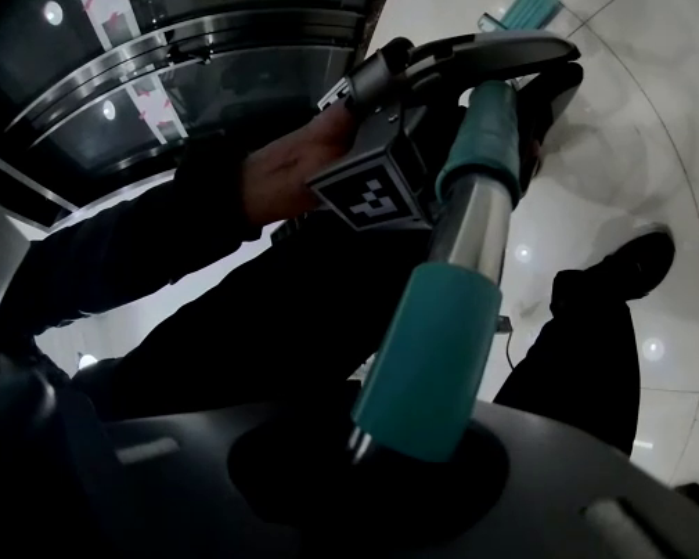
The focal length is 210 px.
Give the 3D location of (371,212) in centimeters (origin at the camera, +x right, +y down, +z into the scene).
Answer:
(1.4, -4.5, 13.5)

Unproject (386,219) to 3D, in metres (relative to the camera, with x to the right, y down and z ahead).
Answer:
(0.025, -0.041, 0.136)

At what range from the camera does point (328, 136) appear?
0.125 m

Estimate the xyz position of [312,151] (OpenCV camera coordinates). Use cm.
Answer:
(-2.7, -8.8, 13.1)

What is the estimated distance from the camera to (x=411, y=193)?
0.110m

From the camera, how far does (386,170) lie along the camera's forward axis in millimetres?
101

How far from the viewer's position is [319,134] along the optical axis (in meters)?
0.127

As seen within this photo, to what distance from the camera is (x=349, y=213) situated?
14.1 cm

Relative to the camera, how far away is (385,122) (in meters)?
0.098

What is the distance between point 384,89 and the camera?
10.4 centimetres

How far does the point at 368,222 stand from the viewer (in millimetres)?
144

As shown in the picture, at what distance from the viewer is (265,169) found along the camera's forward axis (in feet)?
0.476
